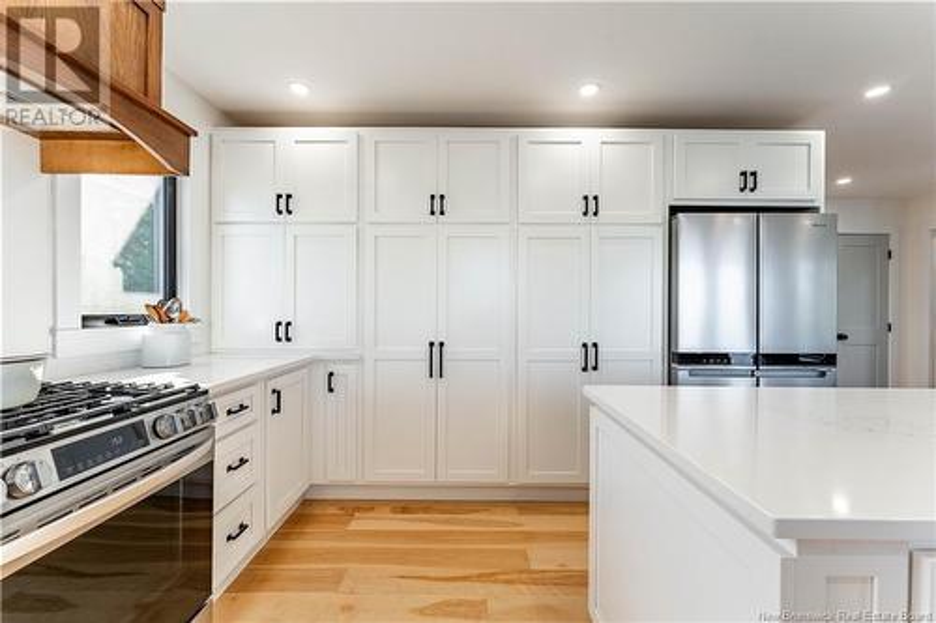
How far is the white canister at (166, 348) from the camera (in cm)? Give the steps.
Endpoints: (140, 345), (192, 345)
Real span ≈ 24.3 cm
Apparent span = 192 - 140 = 52 px
Focal length ≈ 500 px
Distance from the camera = focal length · real span / apparent span = 500 · 24.3 / 52 = 233.7 cm
